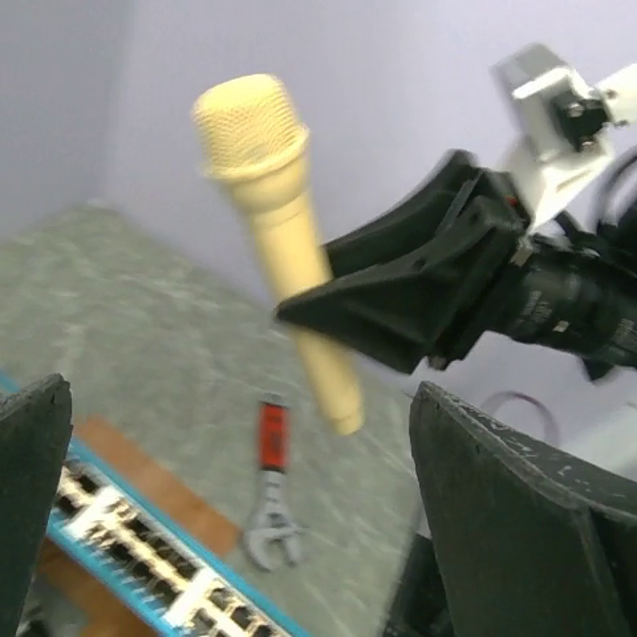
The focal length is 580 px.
Input: So how far away from us is the microphone located at (251, 129) in this picture?
Output: 26.0 centimeters.
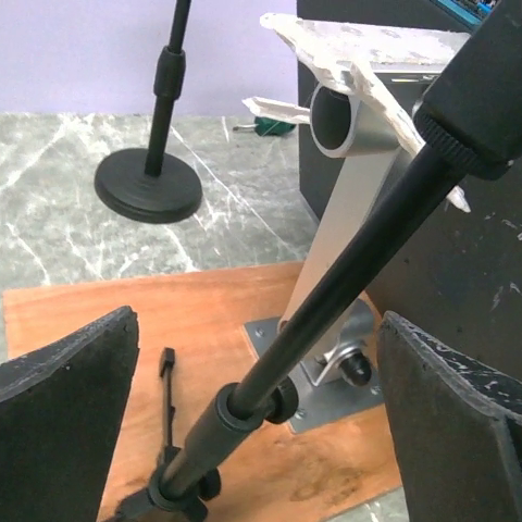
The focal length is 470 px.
Input: So how far away from us is the stand located at (147, 184) in this picture?
Output: 47.0 centimeters.
